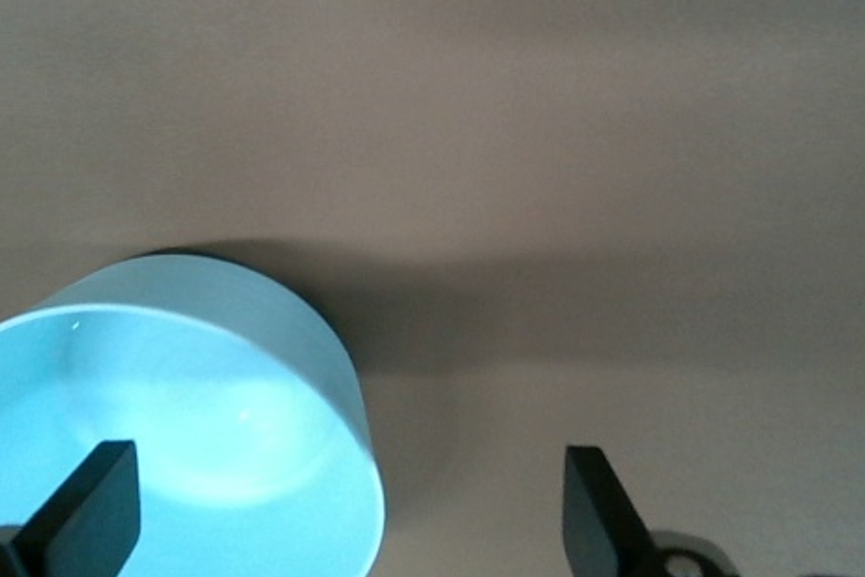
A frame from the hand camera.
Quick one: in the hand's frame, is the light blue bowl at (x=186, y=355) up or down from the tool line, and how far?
up by 0.2 in
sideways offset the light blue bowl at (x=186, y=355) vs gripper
left by 2.2 in
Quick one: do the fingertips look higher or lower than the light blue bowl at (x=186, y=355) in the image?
lower
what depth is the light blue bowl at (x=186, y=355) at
~8.6 in
